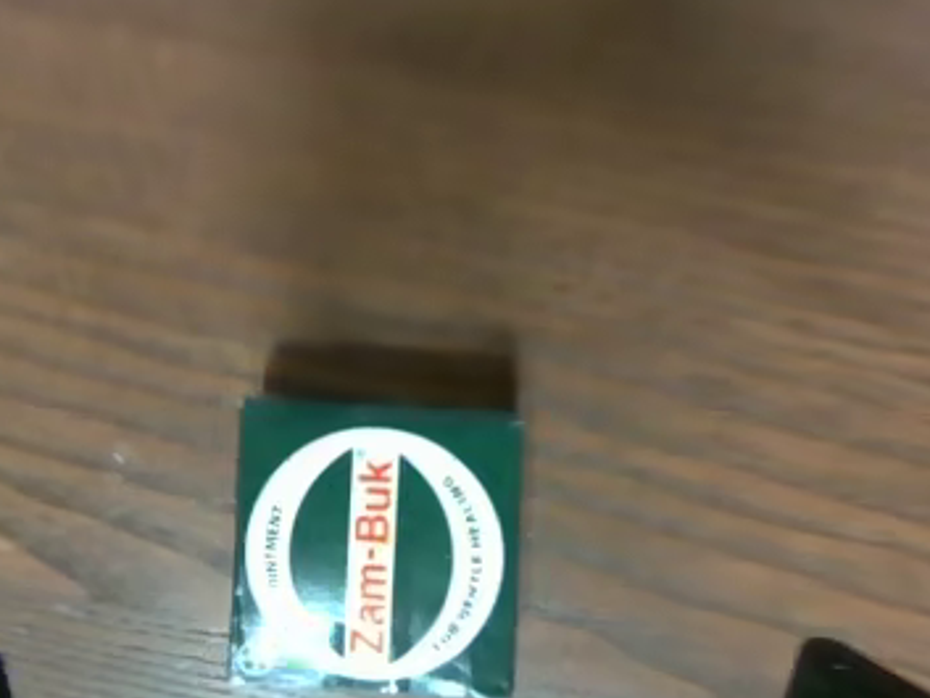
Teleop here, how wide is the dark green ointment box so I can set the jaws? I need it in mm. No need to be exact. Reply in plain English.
61 mm wide.
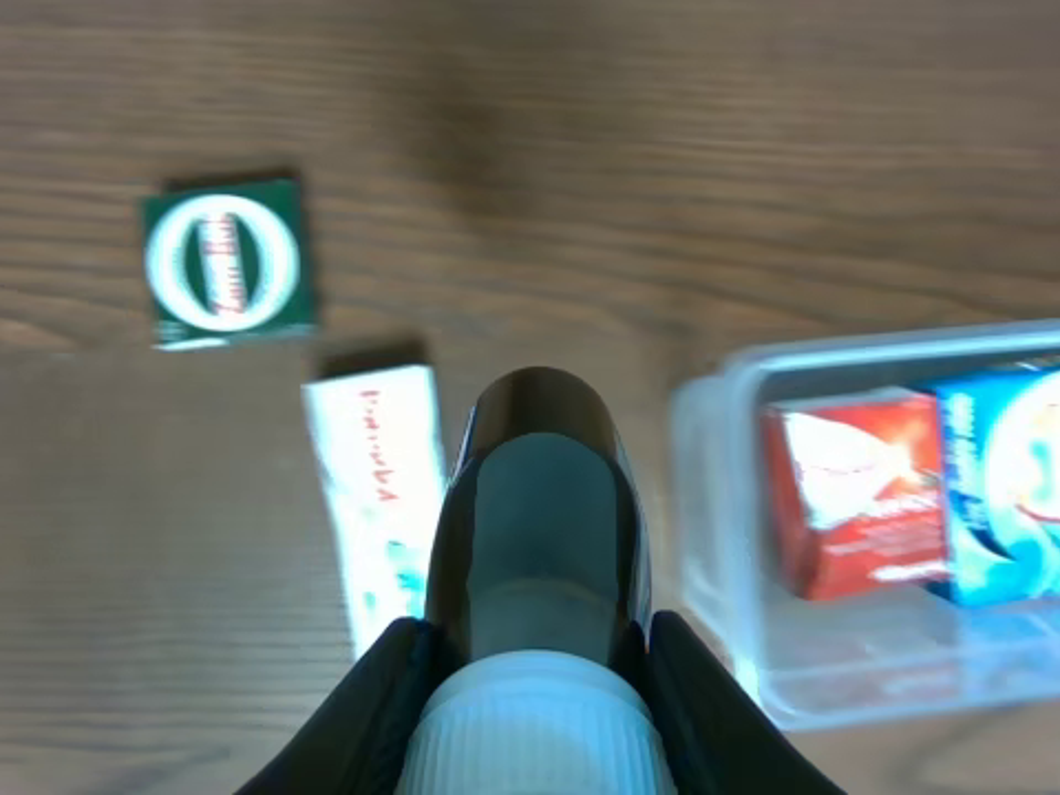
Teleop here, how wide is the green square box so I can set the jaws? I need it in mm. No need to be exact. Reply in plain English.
64 mm wide.
